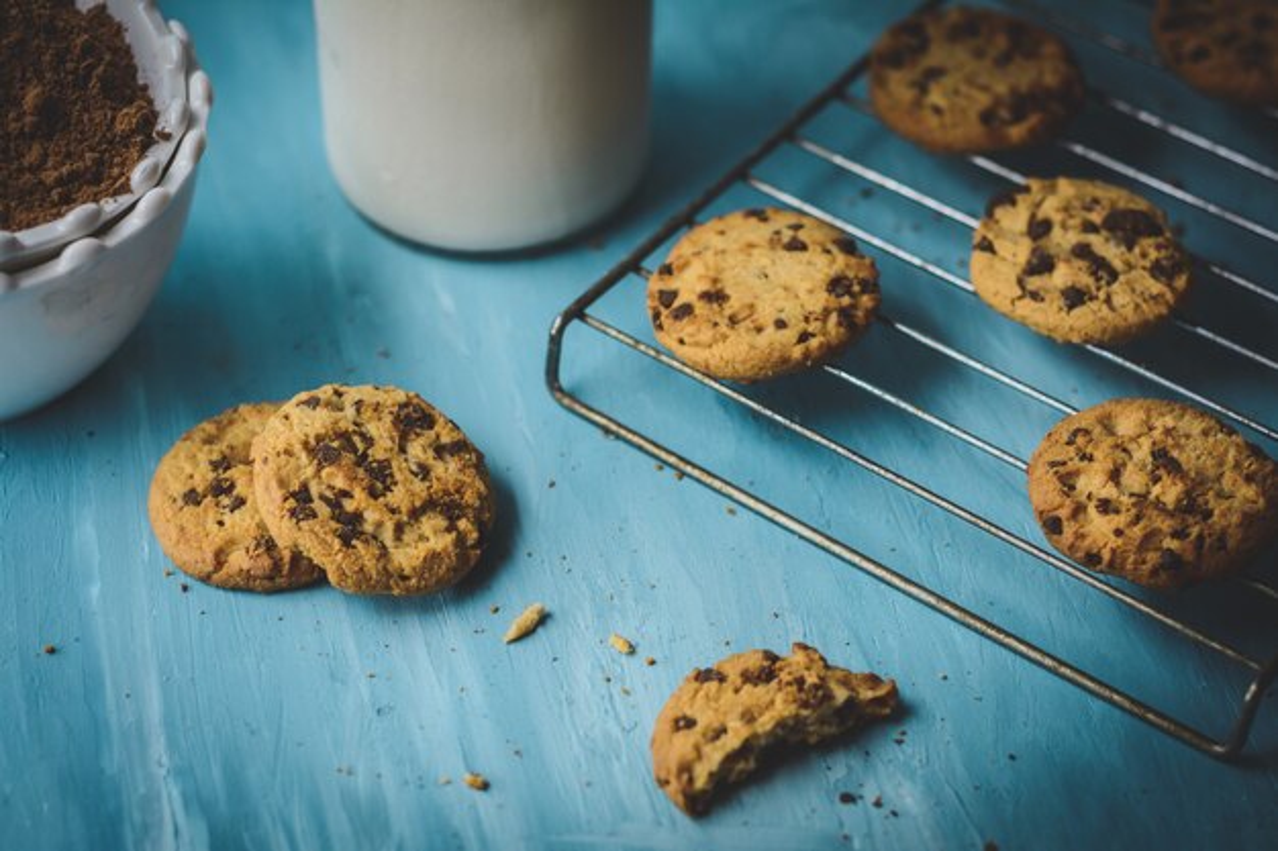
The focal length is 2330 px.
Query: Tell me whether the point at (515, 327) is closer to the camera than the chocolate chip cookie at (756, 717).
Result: no
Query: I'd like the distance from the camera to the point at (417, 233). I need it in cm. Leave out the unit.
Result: 62.7
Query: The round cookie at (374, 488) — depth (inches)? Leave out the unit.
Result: 21.3
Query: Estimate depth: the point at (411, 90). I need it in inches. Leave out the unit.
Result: 23.2
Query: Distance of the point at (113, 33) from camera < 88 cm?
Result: yes
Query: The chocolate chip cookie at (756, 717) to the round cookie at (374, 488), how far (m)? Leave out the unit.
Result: 0.105
